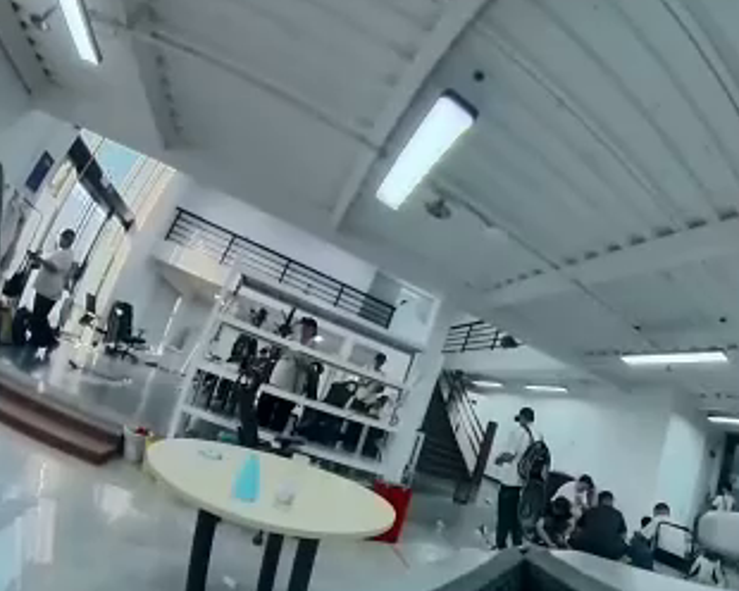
Tell me the distance from the viewpoint to the point at <232, 206>. Measure in m. Roughly is fine.
9.0
From the camera's point of view, which is nearer: the table located at <306, 499> or the point at <463, 182>?
table located at <306, 499>
Quick one: depth of the point at <244, 98>, in m? Roughly is fine.
2.9
